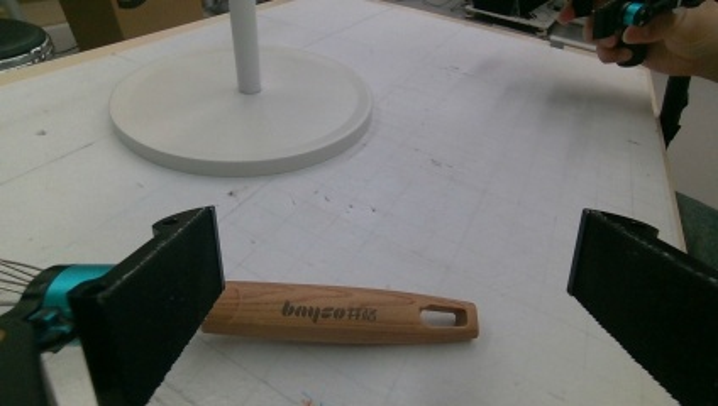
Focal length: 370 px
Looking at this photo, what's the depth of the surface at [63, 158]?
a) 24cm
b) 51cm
a
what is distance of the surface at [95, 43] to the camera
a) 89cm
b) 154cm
b
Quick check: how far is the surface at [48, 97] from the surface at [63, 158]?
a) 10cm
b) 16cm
a
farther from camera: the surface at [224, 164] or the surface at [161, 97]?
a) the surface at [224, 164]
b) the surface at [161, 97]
b
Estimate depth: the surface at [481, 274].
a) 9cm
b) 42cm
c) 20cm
c
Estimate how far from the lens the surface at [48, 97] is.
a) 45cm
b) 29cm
b
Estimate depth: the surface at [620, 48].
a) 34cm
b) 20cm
a
